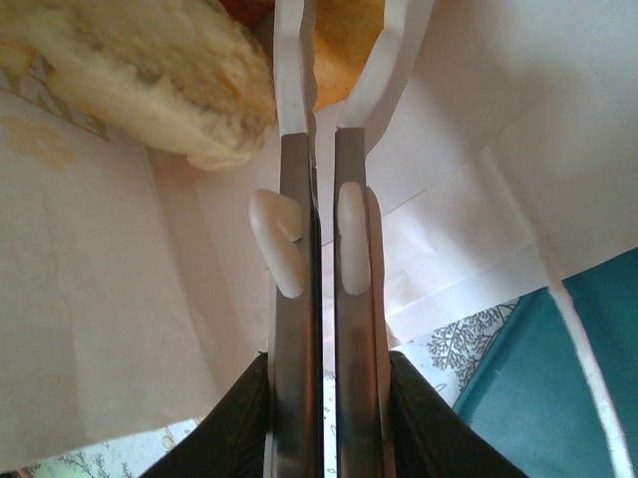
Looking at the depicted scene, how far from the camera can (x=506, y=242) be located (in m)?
0.16

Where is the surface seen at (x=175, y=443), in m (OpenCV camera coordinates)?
(-0.088, 0.122, 0.233)

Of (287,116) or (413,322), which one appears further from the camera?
(413,322)

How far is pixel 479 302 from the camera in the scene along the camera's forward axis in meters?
0.17

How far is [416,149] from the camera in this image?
0.17 meters

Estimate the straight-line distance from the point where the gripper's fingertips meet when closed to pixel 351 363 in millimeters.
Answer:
21

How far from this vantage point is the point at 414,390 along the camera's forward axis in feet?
0.23

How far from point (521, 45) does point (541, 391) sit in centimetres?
14.1

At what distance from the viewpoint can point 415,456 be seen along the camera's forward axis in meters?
0.06

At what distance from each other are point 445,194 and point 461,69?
0.05 metres

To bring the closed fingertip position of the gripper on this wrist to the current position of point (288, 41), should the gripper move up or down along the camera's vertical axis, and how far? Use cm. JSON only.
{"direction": "up", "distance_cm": 8.9}

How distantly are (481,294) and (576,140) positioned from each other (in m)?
0.07

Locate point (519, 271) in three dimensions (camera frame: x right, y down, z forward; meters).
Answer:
(0.082, 0.012, 0.160)

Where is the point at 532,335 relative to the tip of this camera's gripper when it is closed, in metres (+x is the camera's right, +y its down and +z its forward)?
(0.083, 0.005, 0.059)

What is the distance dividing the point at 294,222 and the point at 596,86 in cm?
14.0

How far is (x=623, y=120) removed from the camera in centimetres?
14.5

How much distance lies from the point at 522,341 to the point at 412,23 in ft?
0.41

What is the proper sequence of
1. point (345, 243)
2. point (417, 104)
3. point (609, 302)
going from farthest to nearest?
point (417, 104) > point (609, 302) > point (345, 243)

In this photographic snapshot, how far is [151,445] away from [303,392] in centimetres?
21.8

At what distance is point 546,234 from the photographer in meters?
0.16

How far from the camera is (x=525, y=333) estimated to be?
15.5 centimetres

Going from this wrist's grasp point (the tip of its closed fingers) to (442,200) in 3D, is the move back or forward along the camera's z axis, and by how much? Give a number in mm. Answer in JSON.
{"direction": "forward", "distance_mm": 75}

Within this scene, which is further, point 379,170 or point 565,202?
point 379,170

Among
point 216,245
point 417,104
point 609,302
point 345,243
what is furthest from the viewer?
point 216,245

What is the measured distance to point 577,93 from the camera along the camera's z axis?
150 mm

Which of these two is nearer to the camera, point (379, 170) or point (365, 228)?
point (365, 228)

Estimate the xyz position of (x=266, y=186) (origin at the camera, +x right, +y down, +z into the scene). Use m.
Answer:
(-0.028, -0.029, 0.204)
